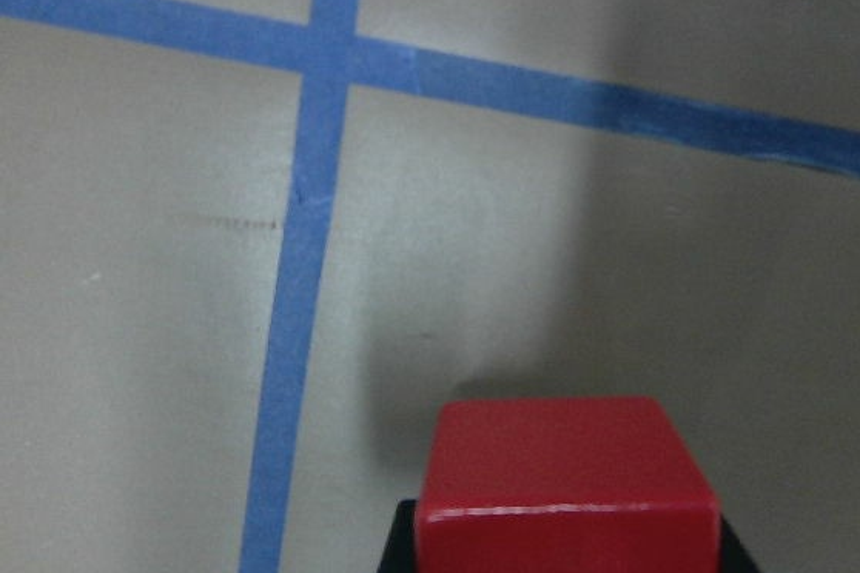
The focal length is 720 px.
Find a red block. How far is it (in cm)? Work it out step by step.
Pixel: (566, 524)
Edges: (416, 522), (718, 522)
Size in pixels = 718 − 416 = 302 px
Physical size ≈ 5.1 cm
Depth = focal length × physical size ÷ size in pixels = 720 × 5.1 ÷ 302 = 12.2 cm
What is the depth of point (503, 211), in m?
0.163
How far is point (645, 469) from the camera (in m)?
0.131
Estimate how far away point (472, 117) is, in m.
0.159
